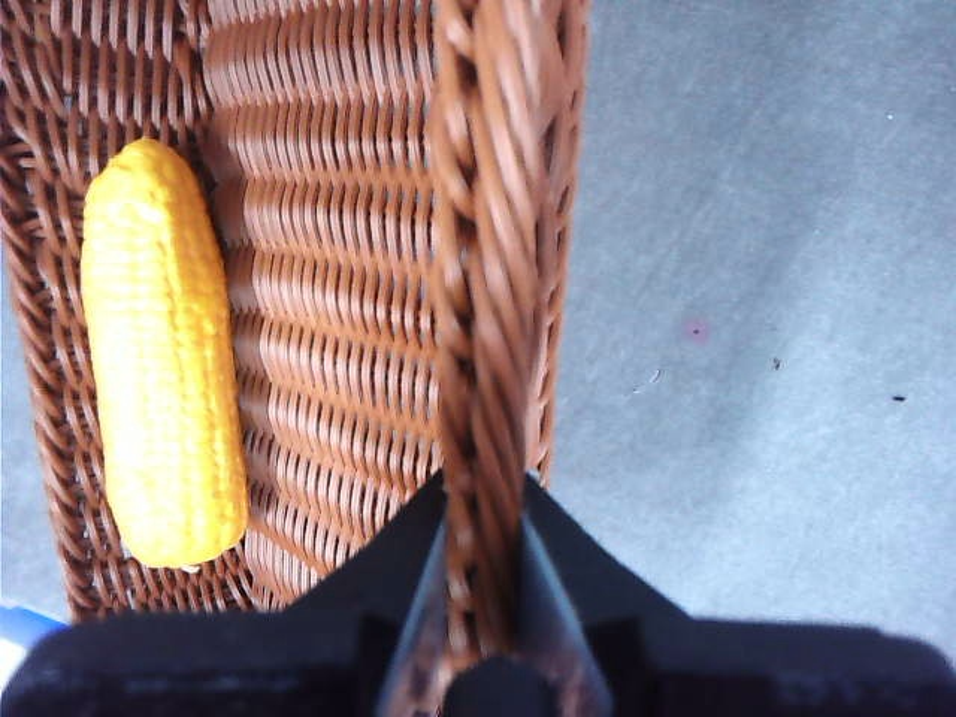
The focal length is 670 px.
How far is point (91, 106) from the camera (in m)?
0.226
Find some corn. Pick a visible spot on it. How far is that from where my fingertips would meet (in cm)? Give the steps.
Where the fingertips would meet: at (489, 486), depth ≈ 13.4 cm
Corn: at (163, 350), depth ≈ 21.2 cm
Forward = object depth - fingertip depth = 21.2 - 13.4 = 7.8 cm
Right of the fingertips ≈ -10.2 cm
Down from the fingertips ≈ -2.8 cm
Straight-line distance = √(forward² + right² + down²) = √(7.8² + (-10.2)² + (-2.8)²) = 13.1 cm
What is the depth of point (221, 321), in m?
0.223
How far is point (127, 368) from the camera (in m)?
0.211
